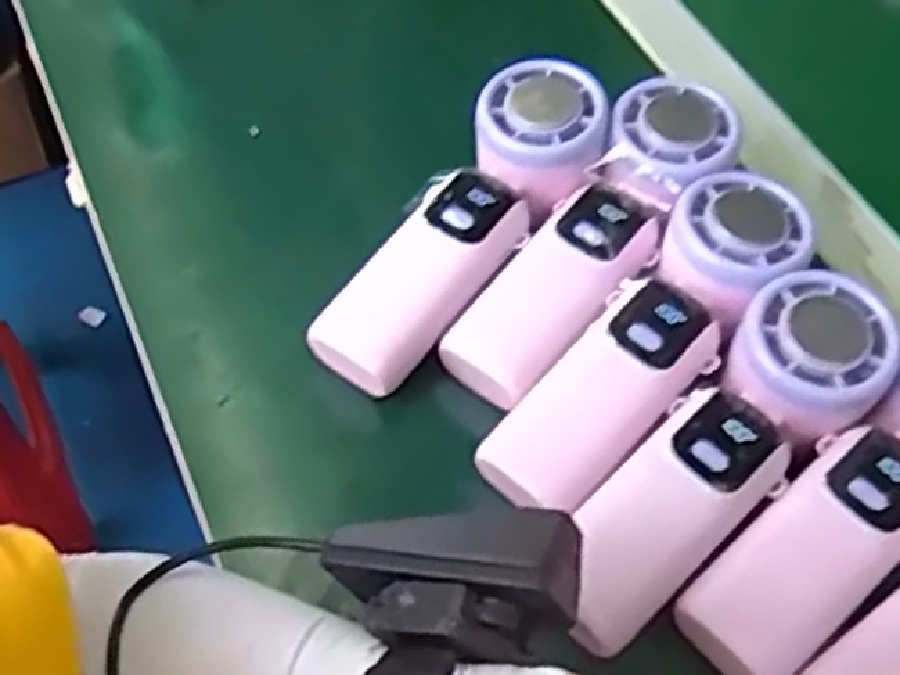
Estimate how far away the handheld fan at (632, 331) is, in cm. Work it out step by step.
Opposite edges: (782, 187), (507, 498)
Actual size ≈ 16.4 cm
Size in pixels = √((782 − 507)² + (498 − 187)²) = 415 px
Focal length ≈ 1030 px
Distance from the camera = focal length × actual size / size in pixels = 1030 × 16.4 / 415 = 40.7 cm
